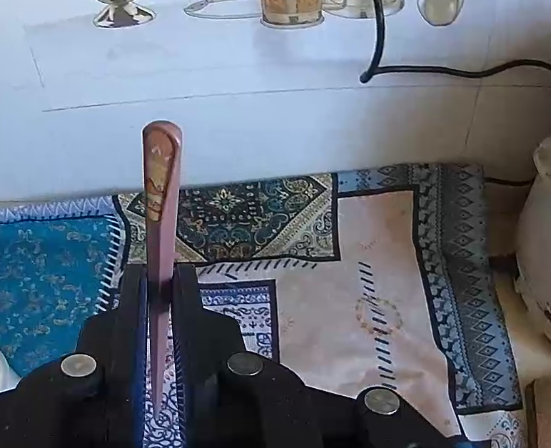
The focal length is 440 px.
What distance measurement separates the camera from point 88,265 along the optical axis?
476 millimetres

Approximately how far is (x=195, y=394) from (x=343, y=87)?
37.1cm

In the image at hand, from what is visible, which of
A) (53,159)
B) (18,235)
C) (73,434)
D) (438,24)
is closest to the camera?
(73,434)

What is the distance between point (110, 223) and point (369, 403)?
472 millimetres

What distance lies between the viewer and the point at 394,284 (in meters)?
0.47

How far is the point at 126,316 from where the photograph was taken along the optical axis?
0.304ft

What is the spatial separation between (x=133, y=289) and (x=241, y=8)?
1.001 feet

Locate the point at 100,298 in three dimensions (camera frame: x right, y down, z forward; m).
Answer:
(-0.184, 0.084, 0.446)

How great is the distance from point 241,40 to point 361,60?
113 mm

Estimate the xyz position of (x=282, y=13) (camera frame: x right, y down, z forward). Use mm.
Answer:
(14, -175, 344)

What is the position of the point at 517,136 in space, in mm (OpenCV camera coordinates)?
(292, -88, 456)

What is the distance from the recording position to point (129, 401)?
0.234 feet

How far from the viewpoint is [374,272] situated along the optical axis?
0.48m

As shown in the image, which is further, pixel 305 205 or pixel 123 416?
pixel 305 205

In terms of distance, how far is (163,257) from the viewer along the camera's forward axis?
0.11 metres

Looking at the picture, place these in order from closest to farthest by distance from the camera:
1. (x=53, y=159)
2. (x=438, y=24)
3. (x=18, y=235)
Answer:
(x=438, y=24), (x=53, y=159), (x=18, y=235)

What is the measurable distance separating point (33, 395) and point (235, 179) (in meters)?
0.42

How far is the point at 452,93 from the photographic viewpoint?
0.41m

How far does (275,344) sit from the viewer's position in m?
0.42

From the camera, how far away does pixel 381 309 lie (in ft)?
1.45

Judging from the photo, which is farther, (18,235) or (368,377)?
(18,235)

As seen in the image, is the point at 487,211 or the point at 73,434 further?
the point at 487,211
